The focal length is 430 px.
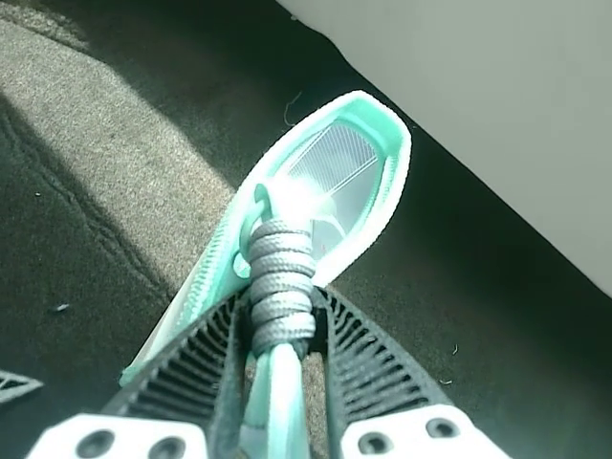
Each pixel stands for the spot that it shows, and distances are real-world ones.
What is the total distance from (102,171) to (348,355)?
297 millimetres

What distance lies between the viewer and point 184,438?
7.4 cm

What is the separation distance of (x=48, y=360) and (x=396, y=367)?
0.264 m

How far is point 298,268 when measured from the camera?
11.9 centimetres

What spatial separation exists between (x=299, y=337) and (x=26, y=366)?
0.245 metres

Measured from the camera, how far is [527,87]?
1.018ft

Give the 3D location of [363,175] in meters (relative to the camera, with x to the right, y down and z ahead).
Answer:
(0.018, -0.020, 0.161)

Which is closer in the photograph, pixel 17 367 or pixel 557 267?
pixel 17 367

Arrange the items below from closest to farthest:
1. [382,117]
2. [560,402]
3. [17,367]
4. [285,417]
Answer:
[285,417] < [382,117] < [17,367] < [560,402]

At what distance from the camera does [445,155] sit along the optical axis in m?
0.426

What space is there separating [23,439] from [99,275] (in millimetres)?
107

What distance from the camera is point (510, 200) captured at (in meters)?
0.389

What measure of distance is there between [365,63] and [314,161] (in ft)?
0.881

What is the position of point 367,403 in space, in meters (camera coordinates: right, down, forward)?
(0.010, 0.035, 0.087)

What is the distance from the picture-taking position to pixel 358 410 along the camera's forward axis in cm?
8.6

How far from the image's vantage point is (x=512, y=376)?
354mm

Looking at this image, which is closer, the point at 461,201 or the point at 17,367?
the point at 17,367

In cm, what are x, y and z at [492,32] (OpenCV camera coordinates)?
(12.2, -13.7, 30.0)

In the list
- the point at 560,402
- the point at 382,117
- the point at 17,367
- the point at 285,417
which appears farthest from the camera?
the point at 560,402

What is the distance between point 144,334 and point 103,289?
0.140 ft

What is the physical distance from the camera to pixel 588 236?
1.181ft

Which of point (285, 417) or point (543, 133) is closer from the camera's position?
point (285, 417)

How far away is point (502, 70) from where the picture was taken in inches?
12.36
